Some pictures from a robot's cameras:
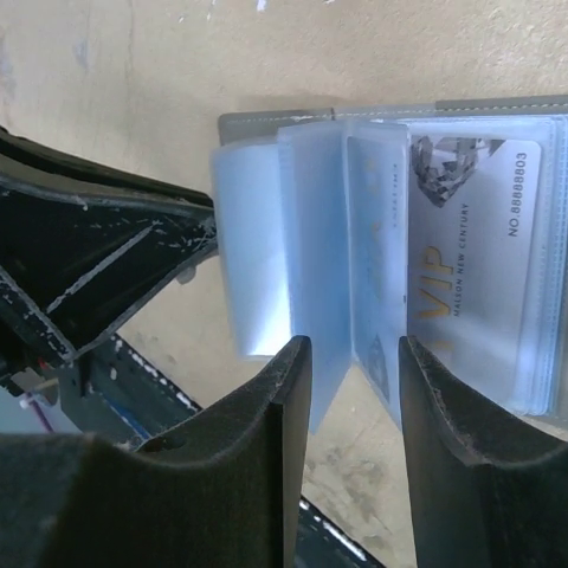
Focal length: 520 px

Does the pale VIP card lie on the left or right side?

right

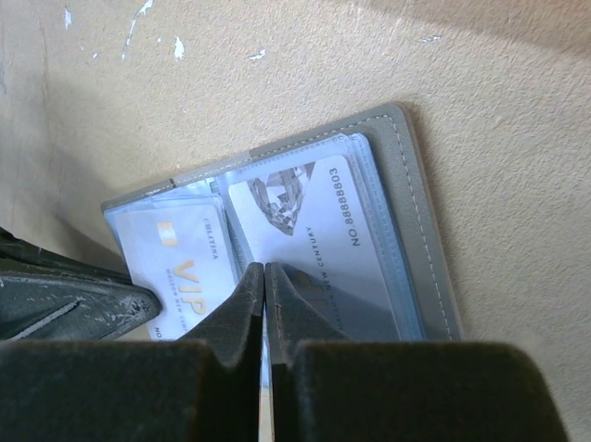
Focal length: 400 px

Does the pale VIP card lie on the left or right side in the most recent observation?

left

